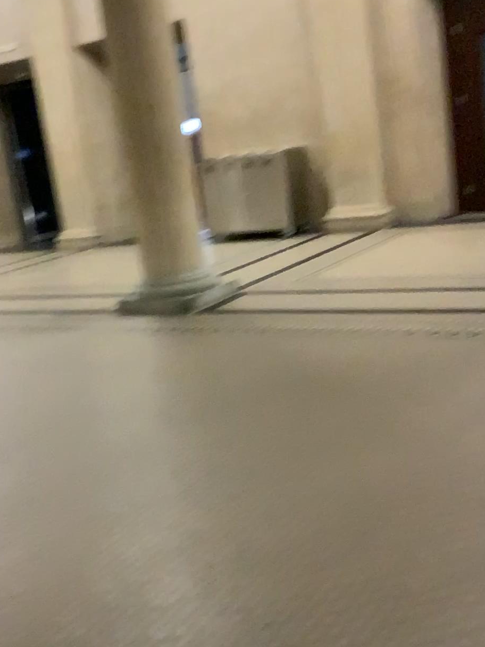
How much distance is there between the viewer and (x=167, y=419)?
4.27 meters

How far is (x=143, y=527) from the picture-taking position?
3085 millimetres

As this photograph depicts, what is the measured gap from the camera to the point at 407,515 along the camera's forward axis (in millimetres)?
2927

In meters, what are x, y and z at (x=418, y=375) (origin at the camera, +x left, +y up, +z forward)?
(-0.90, -0.27, 4.42)

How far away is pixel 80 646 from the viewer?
239 cm

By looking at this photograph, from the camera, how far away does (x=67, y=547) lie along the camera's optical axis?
9.84ft

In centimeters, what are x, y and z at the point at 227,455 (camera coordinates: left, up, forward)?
(7, -57, 369)

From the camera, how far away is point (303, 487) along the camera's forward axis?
10.7ft

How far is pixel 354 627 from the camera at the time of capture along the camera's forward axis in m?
2.33

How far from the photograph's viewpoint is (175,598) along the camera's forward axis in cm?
258

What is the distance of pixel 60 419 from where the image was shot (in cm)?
448
